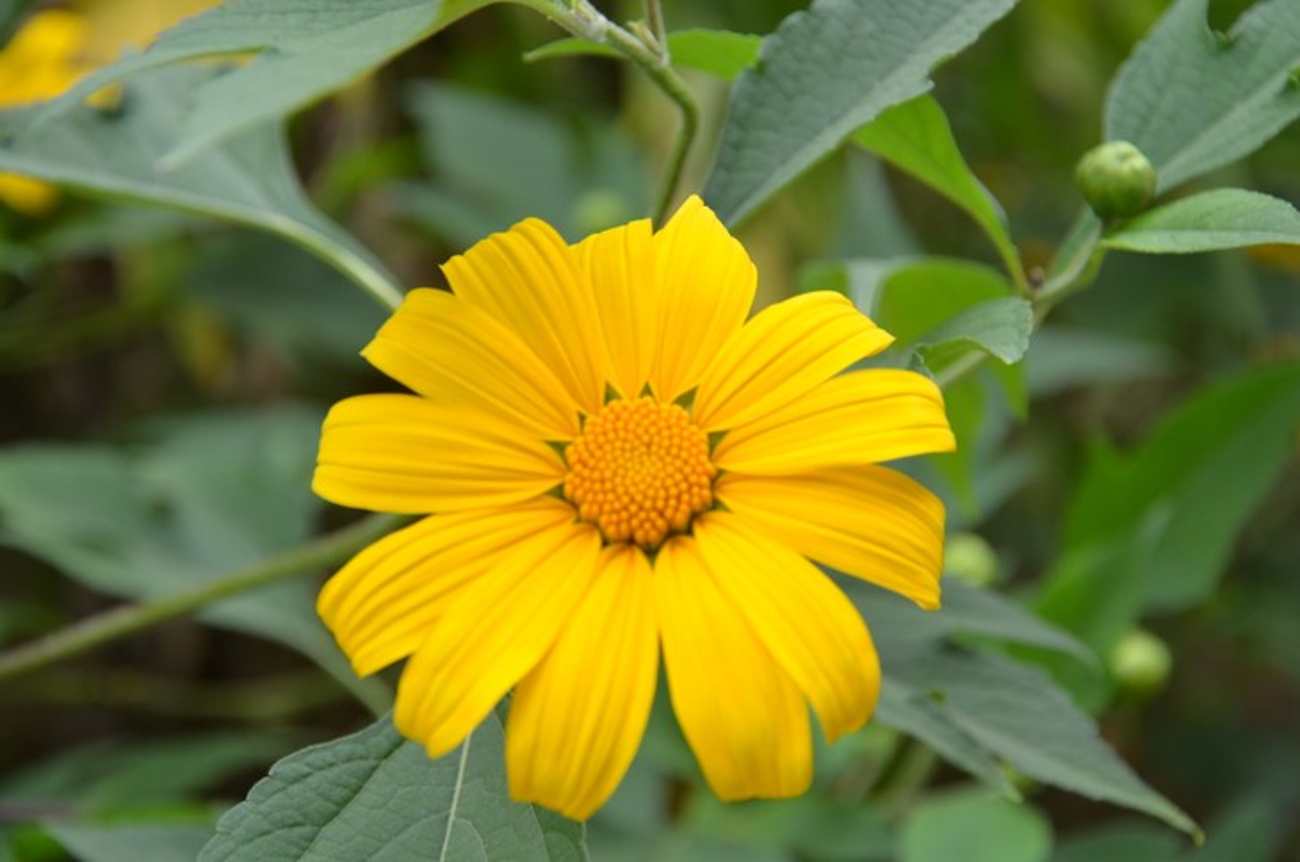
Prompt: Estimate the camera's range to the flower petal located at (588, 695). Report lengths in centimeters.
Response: The distance between the lens and the flower petal located at (588, 695) is 36.0cm.

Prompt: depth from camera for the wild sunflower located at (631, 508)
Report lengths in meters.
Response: In camera coordinates, the wild sunflower located at (631, 508) has a depth of 0.384m.

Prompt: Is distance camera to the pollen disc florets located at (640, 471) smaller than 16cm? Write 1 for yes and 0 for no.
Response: 0

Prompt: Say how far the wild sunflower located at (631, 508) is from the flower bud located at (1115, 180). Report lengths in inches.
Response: The distance of the wild sunflower located at (631, 508) from the flower bud located at (1115, 180) is about 4.1in.

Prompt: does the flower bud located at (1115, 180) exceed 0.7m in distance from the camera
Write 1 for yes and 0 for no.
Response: 0

